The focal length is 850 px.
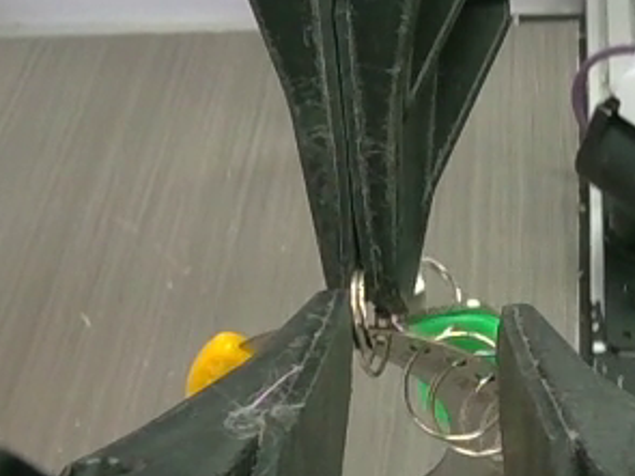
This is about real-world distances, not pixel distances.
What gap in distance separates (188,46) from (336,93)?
74.8 cm

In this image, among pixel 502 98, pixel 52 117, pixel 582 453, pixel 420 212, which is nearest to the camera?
pixel 582 453

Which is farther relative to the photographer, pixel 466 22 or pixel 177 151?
pixel 177 151

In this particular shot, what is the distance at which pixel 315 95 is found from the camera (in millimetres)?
147

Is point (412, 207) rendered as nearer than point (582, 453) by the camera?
No

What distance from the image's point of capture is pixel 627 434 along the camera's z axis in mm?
81

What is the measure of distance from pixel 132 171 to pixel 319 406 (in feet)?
2.34

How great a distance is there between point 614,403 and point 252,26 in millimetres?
808

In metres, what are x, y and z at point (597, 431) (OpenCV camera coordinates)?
(0.028, 0.020, 0.082)

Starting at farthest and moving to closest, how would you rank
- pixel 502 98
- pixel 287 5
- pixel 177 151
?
pixel 177 151 > pixel 502 98 > pixel 287 5

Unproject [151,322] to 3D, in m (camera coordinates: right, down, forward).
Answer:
(-0.129, 0.066, 0.693)

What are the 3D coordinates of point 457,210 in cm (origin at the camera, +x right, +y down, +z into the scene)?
(11.5, -2.3, 68.1)

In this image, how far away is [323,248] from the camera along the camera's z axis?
0.512 feet

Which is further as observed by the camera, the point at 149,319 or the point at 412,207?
the point at 149,319

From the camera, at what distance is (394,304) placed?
157 millimetres

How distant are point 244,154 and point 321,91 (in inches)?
24.68

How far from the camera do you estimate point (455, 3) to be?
163 mm

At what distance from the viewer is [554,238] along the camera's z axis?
64.6 centimetres

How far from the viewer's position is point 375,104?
14.4 centimetres

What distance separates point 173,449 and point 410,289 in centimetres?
8.4

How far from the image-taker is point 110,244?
2.446 feet

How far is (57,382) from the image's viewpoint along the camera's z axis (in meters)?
0.68
